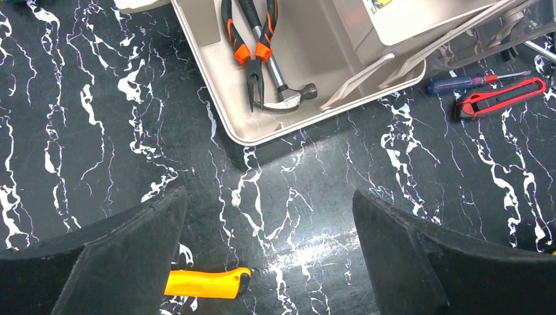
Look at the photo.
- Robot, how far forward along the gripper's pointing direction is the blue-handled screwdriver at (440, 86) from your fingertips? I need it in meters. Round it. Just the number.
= 0.25
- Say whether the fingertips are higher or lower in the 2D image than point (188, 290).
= higher
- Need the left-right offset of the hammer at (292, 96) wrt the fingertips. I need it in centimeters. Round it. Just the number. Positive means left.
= -3
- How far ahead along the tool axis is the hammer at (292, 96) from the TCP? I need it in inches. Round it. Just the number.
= 8
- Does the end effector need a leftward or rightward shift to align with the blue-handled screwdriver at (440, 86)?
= right
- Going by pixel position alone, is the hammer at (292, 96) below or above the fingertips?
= above
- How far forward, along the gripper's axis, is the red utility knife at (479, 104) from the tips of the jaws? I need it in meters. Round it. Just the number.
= 0.23
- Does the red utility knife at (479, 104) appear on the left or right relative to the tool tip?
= right
